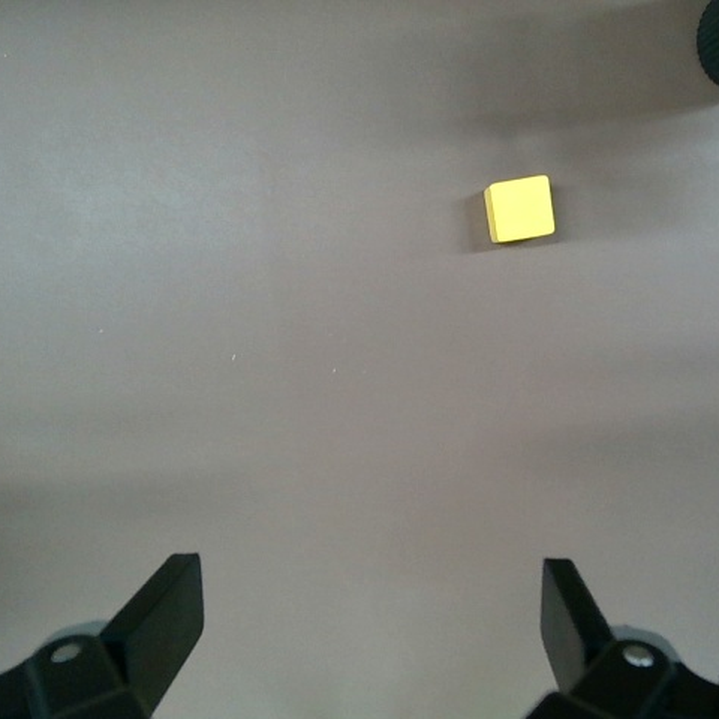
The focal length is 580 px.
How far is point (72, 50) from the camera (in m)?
0.517
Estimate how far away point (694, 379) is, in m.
0.566
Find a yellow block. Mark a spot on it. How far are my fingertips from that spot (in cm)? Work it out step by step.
Where the fingertips would meet: pixel (377, 572), depth ≈ 16.4 cm
Yellow block: pixel (517, 202), depth ≈ 49.2 cm
Forward = object depth - fingertip depth = 49.2 - 16.4 = 32.8 cm
Right of the fingertips ≈ 9.7 cm
Down from the fingertips ≈ -19.5 cm
Total distance = √(forward² + right² + down²) = √(32.8² + 9.7² + (-19.5)²) = 39.4 cm
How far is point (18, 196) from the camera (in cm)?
54.0
